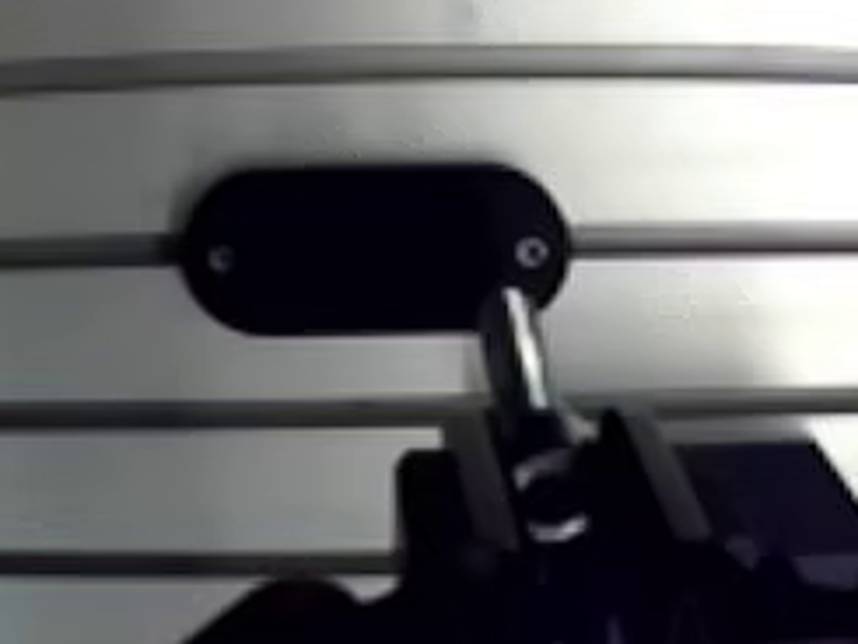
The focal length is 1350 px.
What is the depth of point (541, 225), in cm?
35.6
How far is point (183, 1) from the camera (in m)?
0.347
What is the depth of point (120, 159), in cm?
36.3
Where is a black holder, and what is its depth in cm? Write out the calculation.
Position in the image: (376, 246)
Opposite edges: (166, 248), (572, 248)
Apparent span = 572 - 166 = 406 px
Physical span ≈ 10.9 cm
Depth = focal length * physical span / apparent span = 1350 * 10.9 / 406 = 36.2 cm
